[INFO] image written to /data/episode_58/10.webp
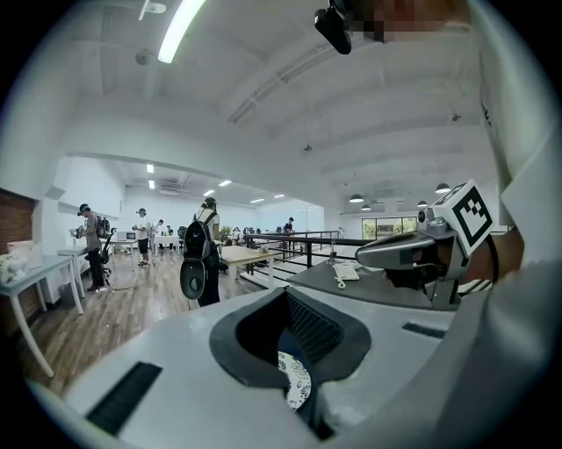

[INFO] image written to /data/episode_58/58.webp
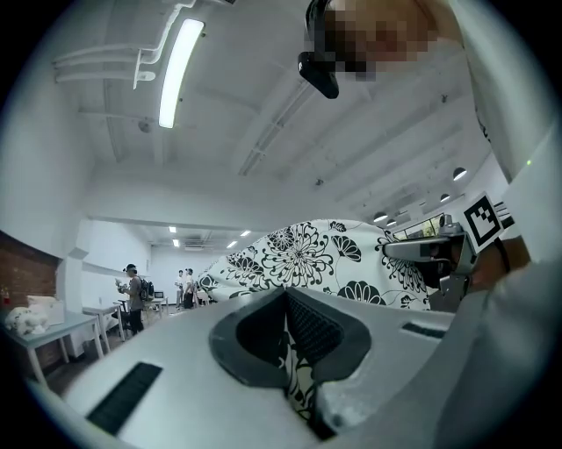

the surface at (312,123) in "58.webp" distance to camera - 3.03 metres.
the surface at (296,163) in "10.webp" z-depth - 4.24 metres.
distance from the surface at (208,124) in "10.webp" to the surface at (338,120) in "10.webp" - 2.86 metres.
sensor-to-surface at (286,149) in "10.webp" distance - 3.75 metres.
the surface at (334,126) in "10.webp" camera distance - 2.77 metres.
